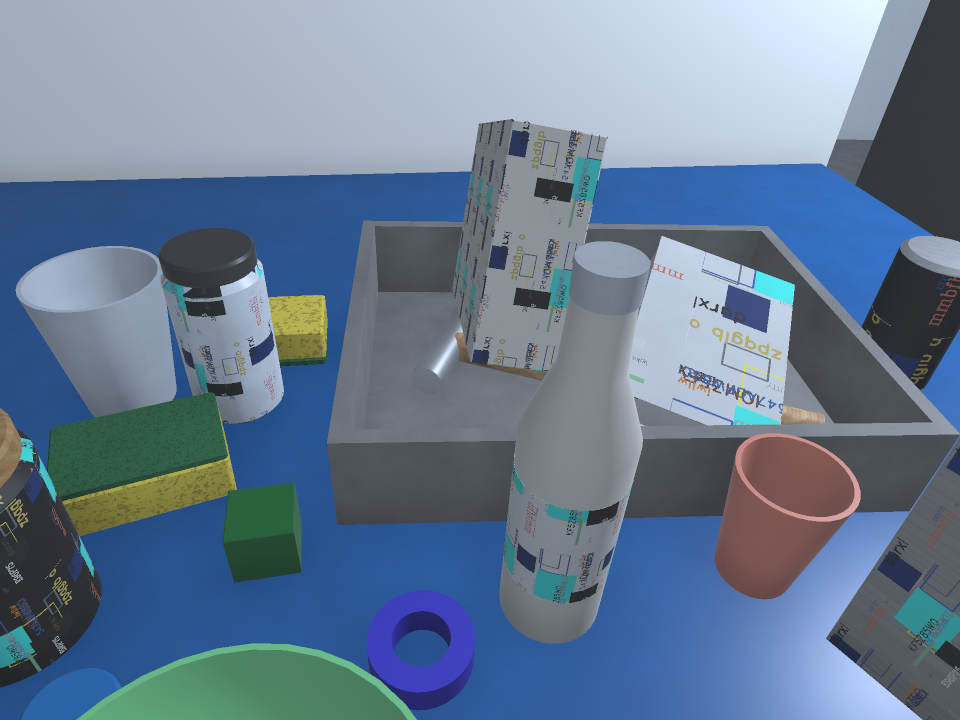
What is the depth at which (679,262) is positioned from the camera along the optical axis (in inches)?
22.03

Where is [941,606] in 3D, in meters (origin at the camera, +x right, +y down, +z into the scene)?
(0.225, 0.120, 0.323)

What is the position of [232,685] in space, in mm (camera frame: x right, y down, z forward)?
(-114, 150, 304)

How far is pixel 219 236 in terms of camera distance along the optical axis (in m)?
0.461

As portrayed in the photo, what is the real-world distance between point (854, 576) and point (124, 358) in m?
0.511

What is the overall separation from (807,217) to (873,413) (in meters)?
0.459

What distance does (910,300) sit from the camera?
53.1 centimetres

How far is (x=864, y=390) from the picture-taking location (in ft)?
1.642

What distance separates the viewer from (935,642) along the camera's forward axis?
0.332 metres

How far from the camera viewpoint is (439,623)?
1.220 ft

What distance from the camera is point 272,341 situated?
494 millimetres

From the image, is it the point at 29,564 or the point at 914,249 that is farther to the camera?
the point at 914,249

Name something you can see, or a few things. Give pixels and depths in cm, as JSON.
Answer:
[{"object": "sponge", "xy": [140, 462], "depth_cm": 42.0}, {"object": "cup", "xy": [774, 533], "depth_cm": 36.4}]

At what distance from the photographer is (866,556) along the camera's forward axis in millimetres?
437

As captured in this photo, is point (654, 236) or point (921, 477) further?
point (654, 236)

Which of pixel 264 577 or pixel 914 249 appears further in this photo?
pixel 914 249

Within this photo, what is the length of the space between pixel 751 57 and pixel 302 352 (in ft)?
2.466

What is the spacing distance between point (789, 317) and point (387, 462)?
0.352 meters
